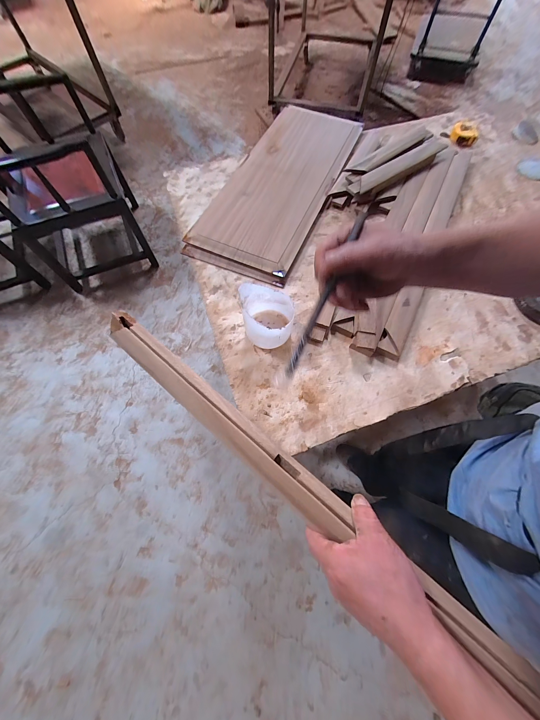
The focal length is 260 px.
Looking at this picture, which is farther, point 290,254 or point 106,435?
point 106,435

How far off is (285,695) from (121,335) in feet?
4.229

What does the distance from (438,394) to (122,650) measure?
1.340 m

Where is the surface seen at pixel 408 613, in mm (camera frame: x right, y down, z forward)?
(118, 216, 219)

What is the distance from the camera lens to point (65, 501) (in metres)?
1.060

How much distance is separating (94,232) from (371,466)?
6.475ft

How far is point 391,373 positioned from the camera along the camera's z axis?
514mm

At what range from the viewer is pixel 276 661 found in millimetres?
897

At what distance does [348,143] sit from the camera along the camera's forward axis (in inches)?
30.69

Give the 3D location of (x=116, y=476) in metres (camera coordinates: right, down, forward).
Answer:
(-0.654, 0.498, 1.099)

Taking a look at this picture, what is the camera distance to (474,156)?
76.5cm

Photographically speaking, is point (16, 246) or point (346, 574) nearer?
point (346, 574)

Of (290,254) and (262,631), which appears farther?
(262,631)

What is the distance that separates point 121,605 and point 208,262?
4.115ft

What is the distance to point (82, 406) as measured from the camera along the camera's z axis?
3.940ft

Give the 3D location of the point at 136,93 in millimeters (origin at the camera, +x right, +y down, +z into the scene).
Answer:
(-963, -1925, 1866)

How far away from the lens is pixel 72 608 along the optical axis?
0.950m

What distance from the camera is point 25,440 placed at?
114.4 centimetres

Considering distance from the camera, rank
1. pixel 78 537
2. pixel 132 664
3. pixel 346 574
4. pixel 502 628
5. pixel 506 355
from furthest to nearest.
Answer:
pixel 78 537, pixel 132 664, pixel 506 355, pixel 502 628, pixel 346 574

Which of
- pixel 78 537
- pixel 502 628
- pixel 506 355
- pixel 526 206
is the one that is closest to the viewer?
pixel 502 628

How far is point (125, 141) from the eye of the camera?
1.799m

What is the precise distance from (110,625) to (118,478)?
1.607 feet

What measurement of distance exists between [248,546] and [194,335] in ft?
3.208
